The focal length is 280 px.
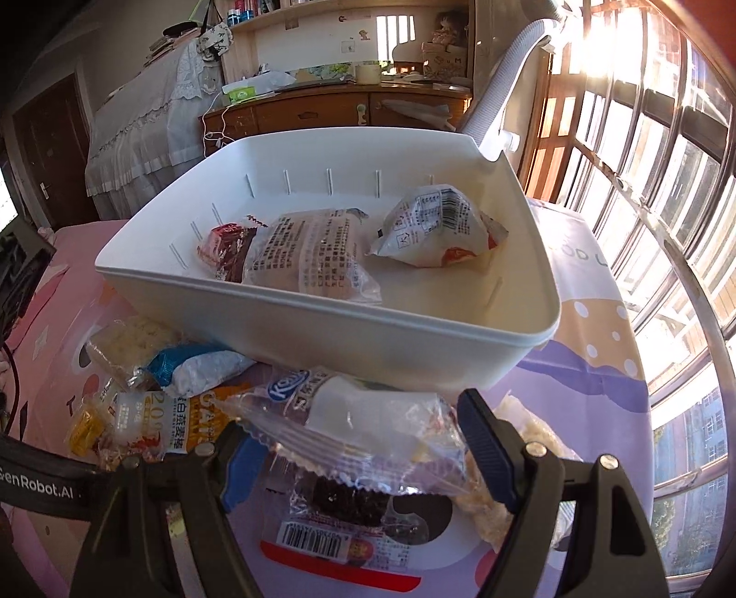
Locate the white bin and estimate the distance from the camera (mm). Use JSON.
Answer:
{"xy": [368, 341], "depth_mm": 113}

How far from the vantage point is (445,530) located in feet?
0.378

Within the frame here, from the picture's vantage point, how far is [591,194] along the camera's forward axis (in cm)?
41.1

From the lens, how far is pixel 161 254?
220 millimetres

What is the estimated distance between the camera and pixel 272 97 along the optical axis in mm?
806

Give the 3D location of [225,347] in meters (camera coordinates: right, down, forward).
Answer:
(-0.099, 0.021, 0.175)

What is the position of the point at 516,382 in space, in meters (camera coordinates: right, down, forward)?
(0.099, 0.044, 0.167)

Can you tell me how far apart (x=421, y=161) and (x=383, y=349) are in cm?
24.0

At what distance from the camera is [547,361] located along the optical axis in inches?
6.86

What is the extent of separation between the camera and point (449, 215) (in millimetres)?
199

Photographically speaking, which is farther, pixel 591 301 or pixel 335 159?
pixel 335 159

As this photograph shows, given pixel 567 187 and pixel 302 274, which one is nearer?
pixel 302 274

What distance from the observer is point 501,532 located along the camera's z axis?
0.097m

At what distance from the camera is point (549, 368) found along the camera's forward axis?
170mm

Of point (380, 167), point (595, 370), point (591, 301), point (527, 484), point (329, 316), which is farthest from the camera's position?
point (380, 167)

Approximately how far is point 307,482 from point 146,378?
13.3cm

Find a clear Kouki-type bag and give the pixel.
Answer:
(350,414)

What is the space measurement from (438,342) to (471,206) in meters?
0.140

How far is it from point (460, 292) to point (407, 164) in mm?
160
